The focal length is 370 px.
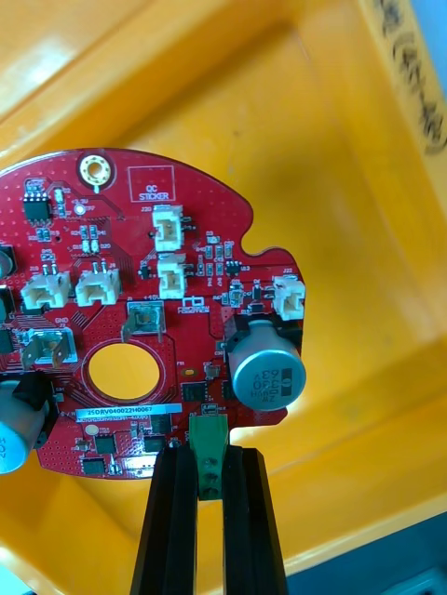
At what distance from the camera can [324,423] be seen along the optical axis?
0.902ft

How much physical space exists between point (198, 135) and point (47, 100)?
3.20 inches

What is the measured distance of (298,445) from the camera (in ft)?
0.926

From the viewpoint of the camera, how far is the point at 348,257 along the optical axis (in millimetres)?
230

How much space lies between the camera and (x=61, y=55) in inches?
7.42

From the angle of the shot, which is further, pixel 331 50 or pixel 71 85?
pixel 331 50

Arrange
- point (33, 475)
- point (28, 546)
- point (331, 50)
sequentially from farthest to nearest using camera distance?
point (33, 475) > point (28, 546) > point (331, 50)

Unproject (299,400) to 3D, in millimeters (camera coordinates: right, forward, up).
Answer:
(62, 268, -82)

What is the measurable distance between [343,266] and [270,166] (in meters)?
0.078

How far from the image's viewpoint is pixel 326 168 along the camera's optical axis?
0.693 feet

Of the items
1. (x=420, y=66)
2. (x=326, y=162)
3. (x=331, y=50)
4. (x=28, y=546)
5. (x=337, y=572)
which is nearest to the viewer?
(x=420, y=66)

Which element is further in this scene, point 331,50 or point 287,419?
point 287,419

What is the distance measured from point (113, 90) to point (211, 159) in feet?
0.223

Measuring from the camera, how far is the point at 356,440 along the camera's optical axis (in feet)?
0.913

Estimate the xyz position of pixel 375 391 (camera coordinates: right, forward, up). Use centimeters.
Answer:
(11.8, 26.5, -7.5)

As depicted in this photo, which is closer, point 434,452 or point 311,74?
point 311,74

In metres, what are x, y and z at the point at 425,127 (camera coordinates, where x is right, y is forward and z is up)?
(0.083, 0.143, 0.064)

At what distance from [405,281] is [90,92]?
21.0 centimetres

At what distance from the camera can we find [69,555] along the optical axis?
0.267m

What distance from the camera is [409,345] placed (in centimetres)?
25.2

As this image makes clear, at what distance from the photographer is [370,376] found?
0.261 meters

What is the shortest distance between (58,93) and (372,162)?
16.5cm

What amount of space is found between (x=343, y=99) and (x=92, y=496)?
0.343 metres
